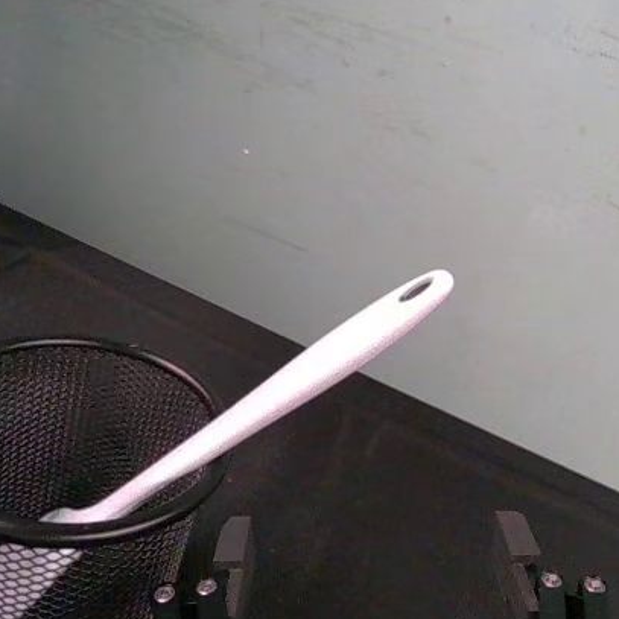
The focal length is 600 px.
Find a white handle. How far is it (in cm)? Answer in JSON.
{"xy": [374, 327], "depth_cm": 16.5}
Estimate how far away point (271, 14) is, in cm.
67.1
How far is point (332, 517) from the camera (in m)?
0.325
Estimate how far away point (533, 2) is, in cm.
59.1
